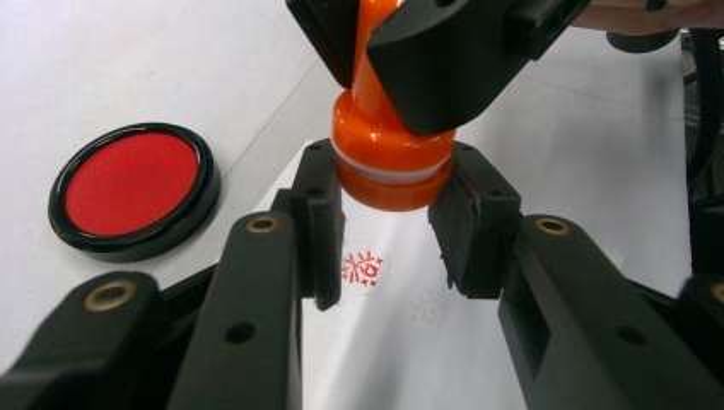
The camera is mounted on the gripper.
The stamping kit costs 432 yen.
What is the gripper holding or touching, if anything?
It is holding an orange stamp between its jaws.
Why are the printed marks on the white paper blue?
The marks on the paper aren't blue; they are red.
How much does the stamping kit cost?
432 yen
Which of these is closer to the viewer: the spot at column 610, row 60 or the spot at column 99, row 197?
the spot at column 99, row 197
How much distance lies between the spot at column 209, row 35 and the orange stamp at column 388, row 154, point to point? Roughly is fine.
214 millimetres
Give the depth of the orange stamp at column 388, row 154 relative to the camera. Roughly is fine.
80 millimetres
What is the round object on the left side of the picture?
A red ink pad
